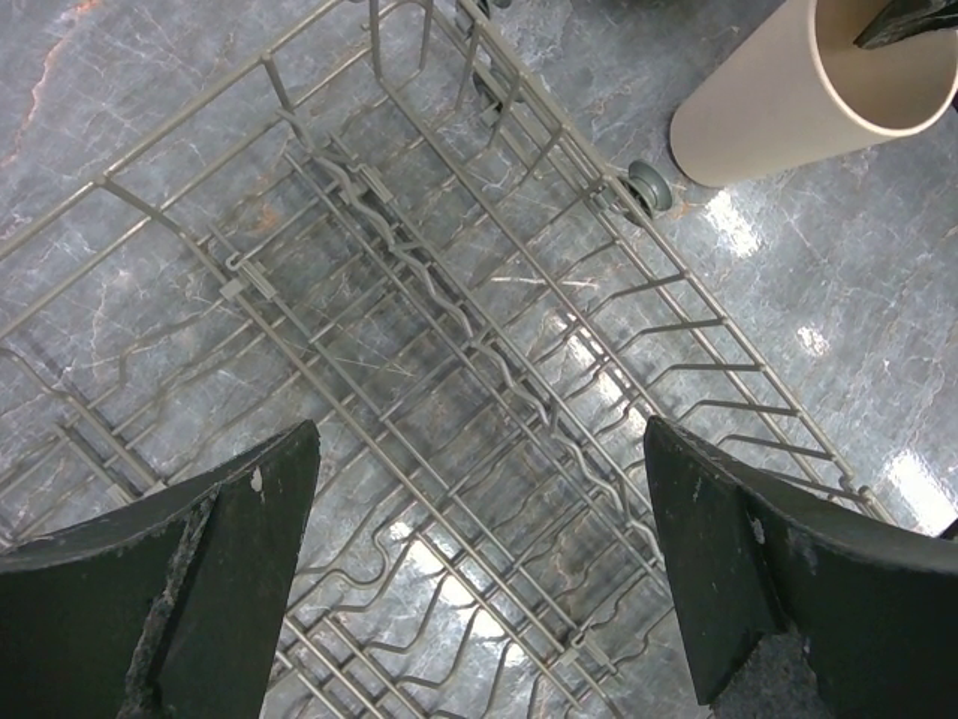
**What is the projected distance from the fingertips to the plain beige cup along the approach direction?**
about 17.2 cm

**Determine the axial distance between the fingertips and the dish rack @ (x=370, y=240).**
about 19.4 cm

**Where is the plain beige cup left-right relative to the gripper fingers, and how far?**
14.0 cm to the right

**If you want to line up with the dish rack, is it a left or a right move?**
left

